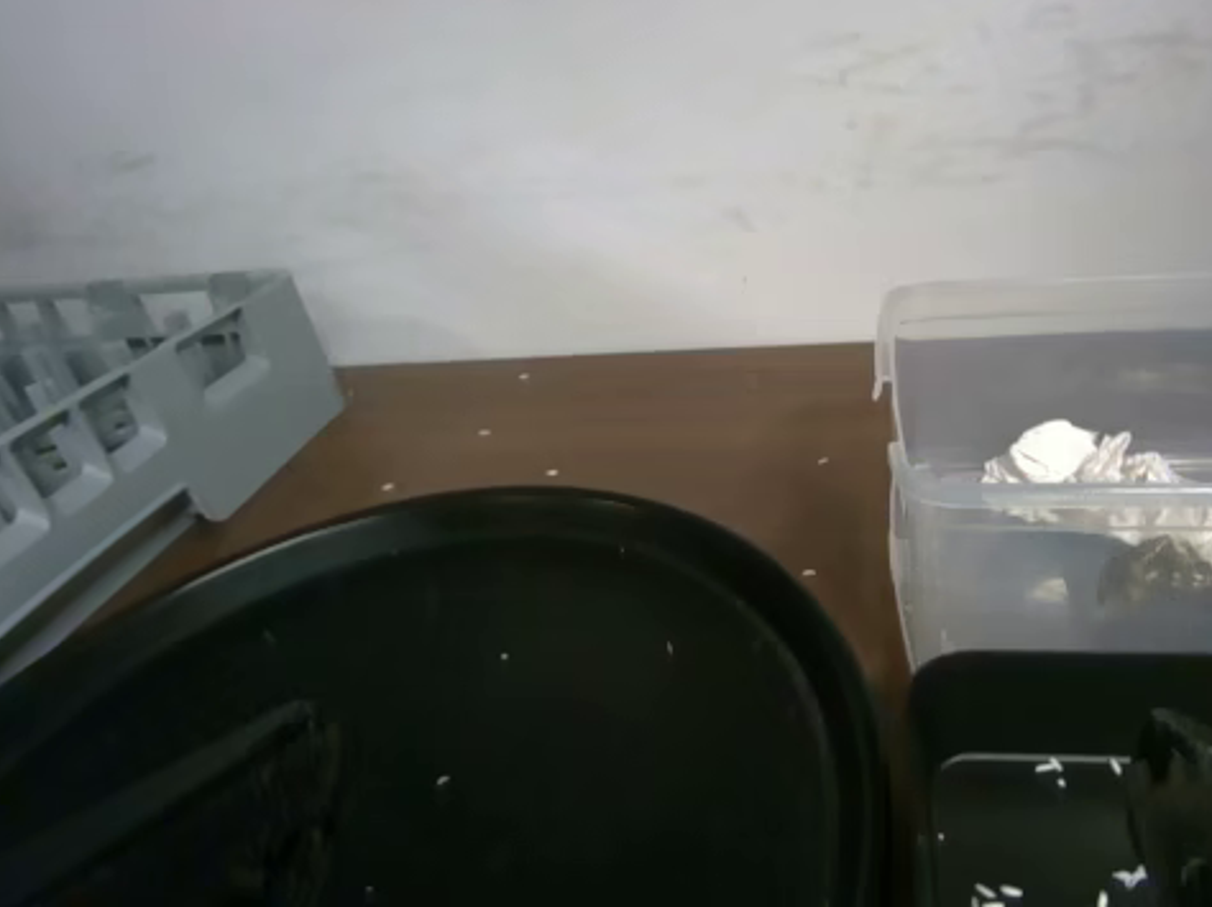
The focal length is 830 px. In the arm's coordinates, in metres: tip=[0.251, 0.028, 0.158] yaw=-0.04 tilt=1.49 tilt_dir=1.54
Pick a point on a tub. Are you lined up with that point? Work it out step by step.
Tub: pixel (1197, 499)
Spot straight below the gripper: below the image
Offset right in the image ≈ 0.132 m
Offset up in the image ≈ 0.143 m
Image right, in the arm's axes = (cos(yaw), sin(yaw)) = (cos(-0.04), sin(-0.04)) = (0.999, -0.040)
Image up, in the arm's axes = (-sin(yaw), cos(yaw)) = (0.040, 0.999)
Move = offset right · image right + offset up · image up = 0.132 · (0.999, -0.040) + 0.143 · (0.040, 0.999) = (0.138, 0.138) m
Target = tip + move = (0.251, 0.028) + (0.138, 0.138) = (0.389, 0.166) m
Distance to move = √(0.138² + 0.138²) = 0.195 m
Lined up (within 0.02 m)? 0.195 ≥ 0.02, so no
